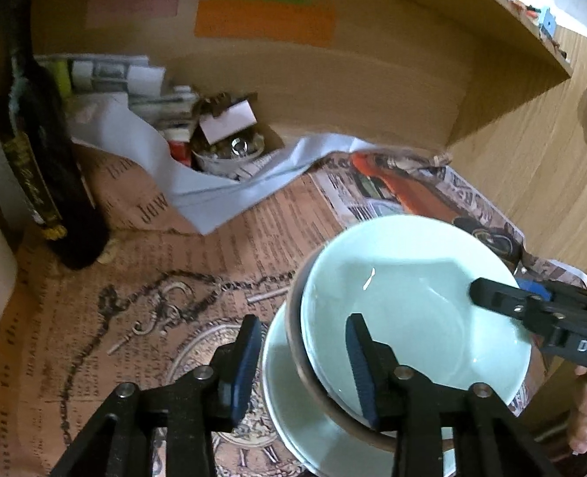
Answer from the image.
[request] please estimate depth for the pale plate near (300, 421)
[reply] around 5.2 in
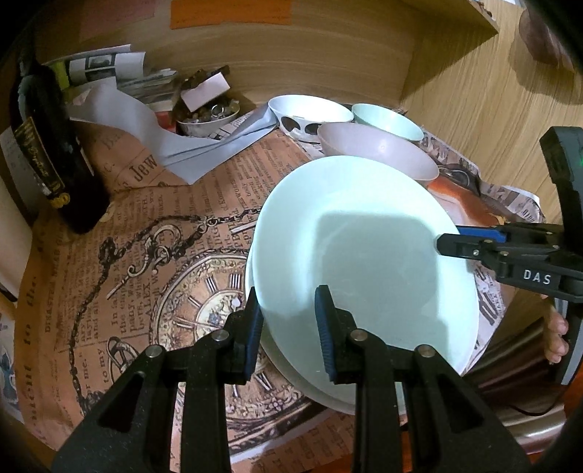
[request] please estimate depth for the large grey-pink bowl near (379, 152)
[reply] around 11.9 in
